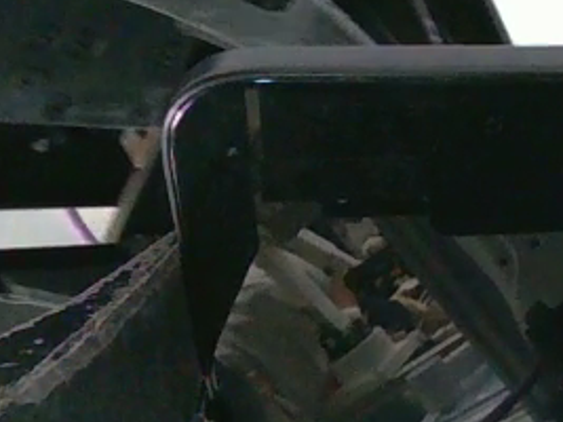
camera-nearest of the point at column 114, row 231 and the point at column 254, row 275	point at column 254, row 275
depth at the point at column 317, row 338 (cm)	13
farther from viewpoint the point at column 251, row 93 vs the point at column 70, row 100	point at column 70, row 100
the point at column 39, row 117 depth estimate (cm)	18
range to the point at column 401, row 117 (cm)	11
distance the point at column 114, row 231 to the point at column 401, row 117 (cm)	11
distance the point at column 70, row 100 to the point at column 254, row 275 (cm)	7
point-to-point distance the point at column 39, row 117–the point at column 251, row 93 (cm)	8
